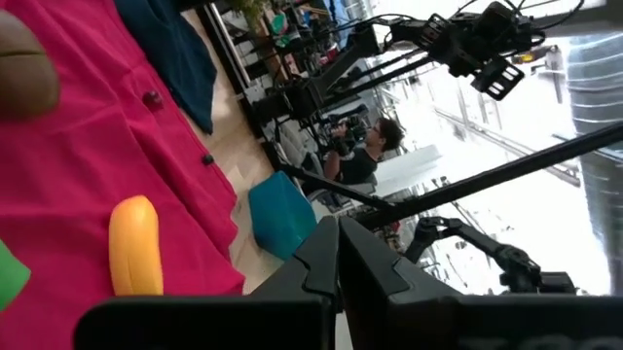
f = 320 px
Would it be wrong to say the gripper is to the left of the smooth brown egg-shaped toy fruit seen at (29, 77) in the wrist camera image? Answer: Yes
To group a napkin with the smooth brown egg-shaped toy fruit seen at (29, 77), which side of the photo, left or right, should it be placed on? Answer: Left
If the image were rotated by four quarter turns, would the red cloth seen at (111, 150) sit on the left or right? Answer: Left
